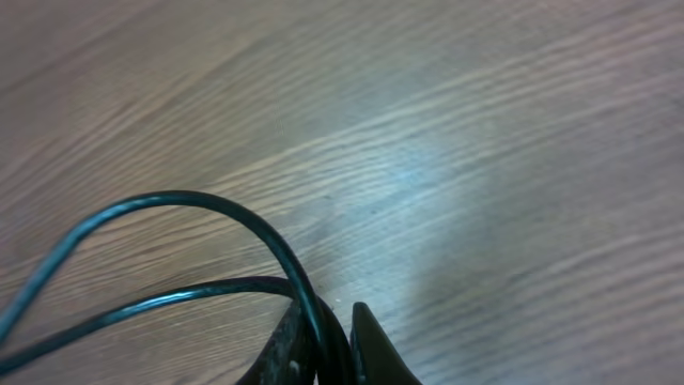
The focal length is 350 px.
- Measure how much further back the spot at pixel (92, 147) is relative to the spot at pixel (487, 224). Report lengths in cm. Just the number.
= 9.6
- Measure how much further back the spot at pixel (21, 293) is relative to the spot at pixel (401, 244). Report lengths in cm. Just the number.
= 8.0
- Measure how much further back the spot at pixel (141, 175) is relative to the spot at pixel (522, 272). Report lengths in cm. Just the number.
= 8.7
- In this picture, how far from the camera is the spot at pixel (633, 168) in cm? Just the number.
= 26.0
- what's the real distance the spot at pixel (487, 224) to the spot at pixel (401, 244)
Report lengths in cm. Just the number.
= 7.1
